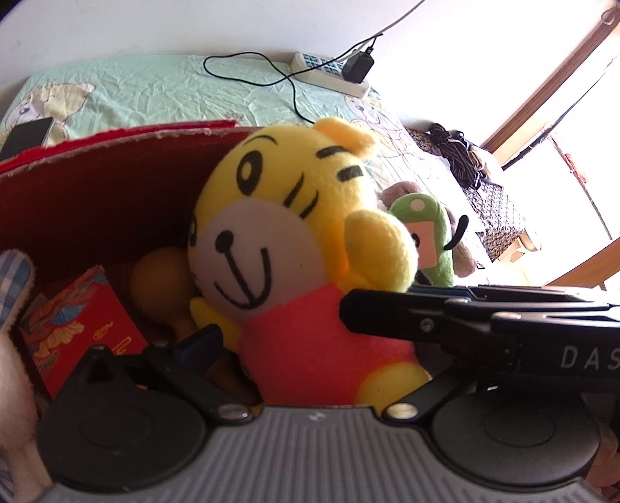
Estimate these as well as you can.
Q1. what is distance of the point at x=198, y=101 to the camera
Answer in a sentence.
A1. The picture puts the point at x=198, y=101 at a depth of 34.3 centimeters.

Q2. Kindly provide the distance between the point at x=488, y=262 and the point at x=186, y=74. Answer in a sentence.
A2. distance from the point at x=488, y=262 to the point at x=186, y=74 is roughly 61.3 centimeters

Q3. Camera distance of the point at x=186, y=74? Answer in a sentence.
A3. The range from the camera to the point at x=186, y=74 is 36.5 centimeters.

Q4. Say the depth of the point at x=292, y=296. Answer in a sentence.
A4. In this image, the depth of the point at x=292, y=296 is roughly 12.1 centimeters.

